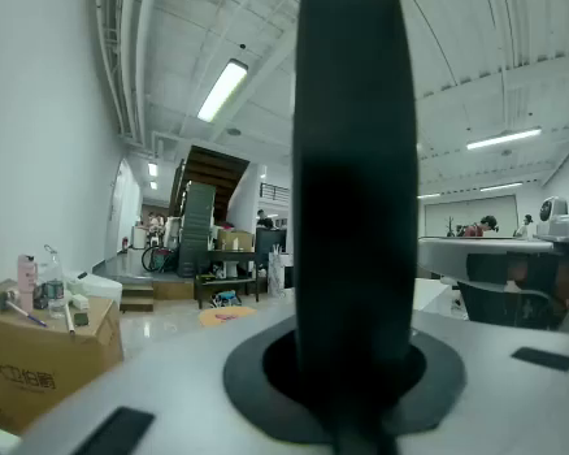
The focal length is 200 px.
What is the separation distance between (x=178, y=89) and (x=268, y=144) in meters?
1.87

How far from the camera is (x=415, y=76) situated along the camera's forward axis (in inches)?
55.14

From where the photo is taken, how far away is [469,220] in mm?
3441

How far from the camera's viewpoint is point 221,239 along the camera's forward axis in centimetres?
369.1

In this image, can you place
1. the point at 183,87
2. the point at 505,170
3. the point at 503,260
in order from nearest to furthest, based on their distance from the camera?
the point at 503,260
the point at 183,87
the point at 505,170

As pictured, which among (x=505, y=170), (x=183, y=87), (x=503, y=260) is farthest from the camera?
(x=505, y=170)

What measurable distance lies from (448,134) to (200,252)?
4291 millimetres

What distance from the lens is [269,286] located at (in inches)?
152.11

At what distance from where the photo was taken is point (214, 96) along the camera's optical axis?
1833 mm

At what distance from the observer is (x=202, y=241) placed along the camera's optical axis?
355.9 centimetres

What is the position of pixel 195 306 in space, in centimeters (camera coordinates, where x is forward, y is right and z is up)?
(293.8, -137.1, -119.1)

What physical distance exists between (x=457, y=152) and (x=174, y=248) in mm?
5961

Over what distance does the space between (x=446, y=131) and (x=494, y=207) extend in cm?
277.3

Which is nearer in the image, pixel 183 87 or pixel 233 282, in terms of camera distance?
pixel 183 87

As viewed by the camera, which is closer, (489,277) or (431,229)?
(489,277)

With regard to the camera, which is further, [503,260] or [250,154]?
[250,154]

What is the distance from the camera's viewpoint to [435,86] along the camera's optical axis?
1.44 m

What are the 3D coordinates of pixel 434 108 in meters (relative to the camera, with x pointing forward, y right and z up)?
(1.655, 1.773, 1.450)

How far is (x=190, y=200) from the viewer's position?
11.328ft

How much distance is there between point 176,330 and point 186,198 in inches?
87.01

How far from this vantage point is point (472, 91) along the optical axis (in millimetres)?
1226

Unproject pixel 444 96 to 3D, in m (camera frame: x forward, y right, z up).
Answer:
(1.472, 1.807, 1.526)

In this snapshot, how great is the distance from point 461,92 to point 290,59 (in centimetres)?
199.5
